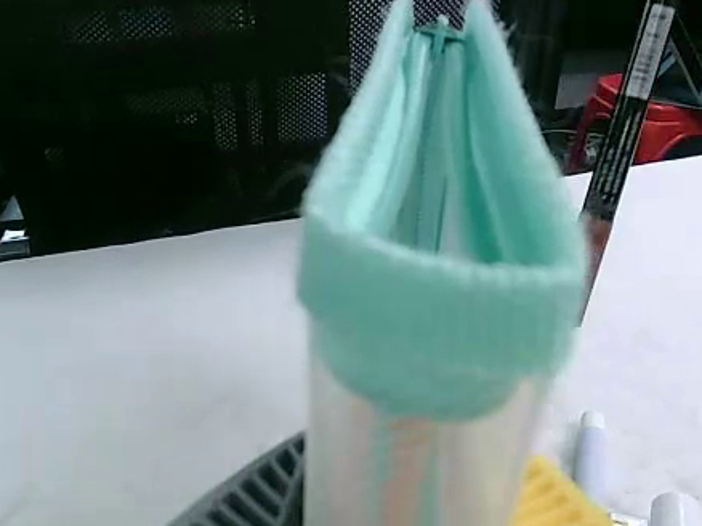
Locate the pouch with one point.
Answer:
(419, 286)

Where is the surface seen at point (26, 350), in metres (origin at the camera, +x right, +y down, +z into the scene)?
(-0.175, 0.048, 0.398)

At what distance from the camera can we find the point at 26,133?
0.603 metres

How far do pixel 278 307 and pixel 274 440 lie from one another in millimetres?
109

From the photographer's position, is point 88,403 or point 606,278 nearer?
point 88,403

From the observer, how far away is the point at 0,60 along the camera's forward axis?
0.545 meters

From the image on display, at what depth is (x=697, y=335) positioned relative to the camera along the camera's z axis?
15.79 inches

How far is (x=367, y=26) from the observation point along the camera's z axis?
0.576 meters

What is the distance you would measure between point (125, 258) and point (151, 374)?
12.3cm

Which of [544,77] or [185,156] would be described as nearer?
[185,156]

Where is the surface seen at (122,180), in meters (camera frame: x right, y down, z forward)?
(-0.197, -0.071, 0.638)

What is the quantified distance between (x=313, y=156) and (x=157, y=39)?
0.567ft

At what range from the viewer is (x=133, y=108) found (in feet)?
1.930

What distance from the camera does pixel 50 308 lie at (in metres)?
0.431

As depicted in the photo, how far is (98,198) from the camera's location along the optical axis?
2.124 ft

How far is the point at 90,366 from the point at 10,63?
0.914ft

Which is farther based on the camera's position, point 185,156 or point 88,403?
point 185,156

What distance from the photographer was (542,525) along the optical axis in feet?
0.353
